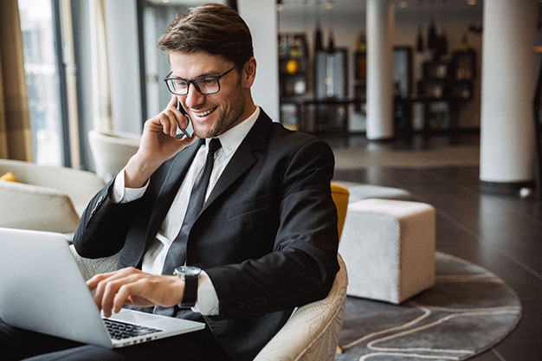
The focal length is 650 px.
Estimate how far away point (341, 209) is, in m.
2.885
